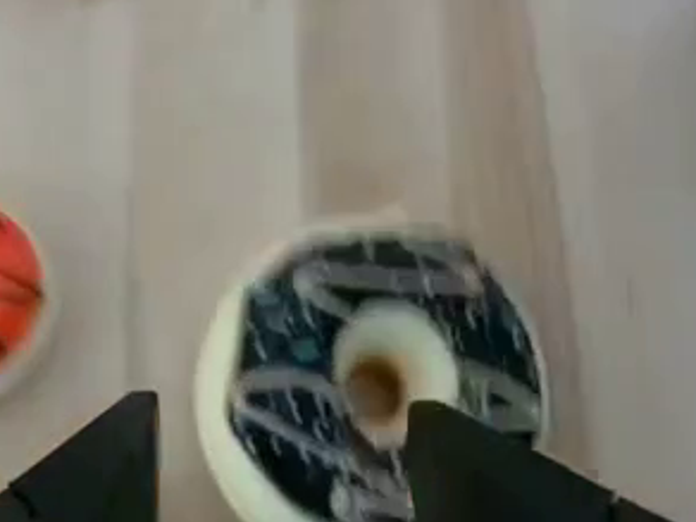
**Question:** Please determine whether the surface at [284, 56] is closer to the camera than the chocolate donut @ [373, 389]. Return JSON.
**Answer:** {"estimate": false}

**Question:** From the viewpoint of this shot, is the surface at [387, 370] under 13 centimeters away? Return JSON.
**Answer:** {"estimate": false}

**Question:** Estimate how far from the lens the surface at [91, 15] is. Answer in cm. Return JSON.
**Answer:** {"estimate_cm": 20.1}

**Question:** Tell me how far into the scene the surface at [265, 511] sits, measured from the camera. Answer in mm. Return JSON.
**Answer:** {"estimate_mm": 161}

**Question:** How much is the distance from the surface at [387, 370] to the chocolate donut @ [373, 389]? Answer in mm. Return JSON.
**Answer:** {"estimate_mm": 6}

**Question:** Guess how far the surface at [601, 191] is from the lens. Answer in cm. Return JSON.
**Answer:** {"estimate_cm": 24.0}

